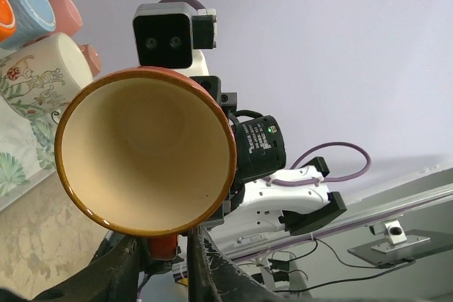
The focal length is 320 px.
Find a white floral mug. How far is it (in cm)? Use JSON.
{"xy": [42, 75], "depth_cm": 45.7}
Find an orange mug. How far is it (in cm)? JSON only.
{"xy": [146, 146], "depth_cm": 13.4}
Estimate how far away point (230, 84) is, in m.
0.786
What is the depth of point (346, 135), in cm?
85.6
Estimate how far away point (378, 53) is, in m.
0.764
